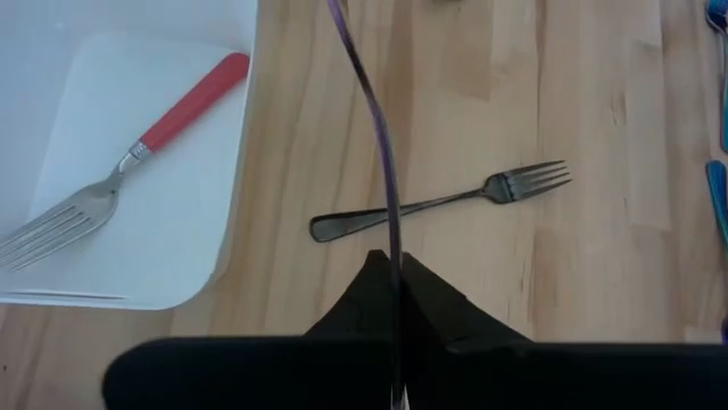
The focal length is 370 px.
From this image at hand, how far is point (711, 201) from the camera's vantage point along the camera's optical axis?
0.335 meters

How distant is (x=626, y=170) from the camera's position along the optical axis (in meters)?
0.324

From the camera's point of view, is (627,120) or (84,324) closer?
(84,324)

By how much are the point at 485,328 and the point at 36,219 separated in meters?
0.268

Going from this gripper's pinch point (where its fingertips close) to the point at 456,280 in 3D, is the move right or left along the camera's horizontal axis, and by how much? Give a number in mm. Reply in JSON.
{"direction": "right", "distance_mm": 57}

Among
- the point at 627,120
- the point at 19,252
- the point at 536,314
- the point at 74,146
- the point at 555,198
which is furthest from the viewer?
the point at 627,120

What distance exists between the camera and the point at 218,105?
263 millimetres

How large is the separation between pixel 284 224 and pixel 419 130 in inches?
5.06

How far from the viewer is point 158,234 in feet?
0.776

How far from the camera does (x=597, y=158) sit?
0.321 metres

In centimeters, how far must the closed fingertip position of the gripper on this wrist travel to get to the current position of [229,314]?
16.9

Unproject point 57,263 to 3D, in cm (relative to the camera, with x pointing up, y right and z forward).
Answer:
(-3.2, -18.4, 21.7)

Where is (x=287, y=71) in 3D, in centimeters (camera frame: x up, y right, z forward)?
(10.6, -6.1, 28.4)

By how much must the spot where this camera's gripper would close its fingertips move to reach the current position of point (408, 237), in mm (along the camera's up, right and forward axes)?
(-2, 21, 163)

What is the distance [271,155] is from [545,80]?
9.83 inches

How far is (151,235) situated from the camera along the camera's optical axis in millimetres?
236

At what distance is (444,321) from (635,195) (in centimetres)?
33.9

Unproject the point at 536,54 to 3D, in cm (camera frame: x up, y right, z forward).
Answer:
(14.1, 15.5, 33.3)

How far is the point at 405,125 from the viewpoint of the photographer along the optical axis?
292 millimetres

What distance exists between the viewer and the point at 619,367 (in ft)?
0.120

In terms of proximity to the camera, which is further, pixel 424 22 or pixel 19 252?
pixel 424 22

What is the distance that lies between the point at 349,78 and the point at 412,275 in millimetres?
238

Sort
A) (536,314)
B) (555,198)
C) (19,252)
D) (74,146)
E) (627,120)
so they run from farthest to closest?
(627,120), (555,198), (536,314), (74,146), (19,252)

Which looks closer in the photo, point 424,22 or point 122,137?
point 122,137

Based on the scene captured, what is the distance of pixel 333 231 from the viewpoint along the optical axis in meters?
0.262

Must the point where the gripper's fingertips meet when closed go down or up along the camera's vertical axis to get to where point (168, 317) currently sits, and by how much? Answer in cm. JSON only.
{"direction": "down", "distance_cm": 4.9}

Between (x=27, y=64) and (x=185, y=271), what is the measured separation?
0.507ft
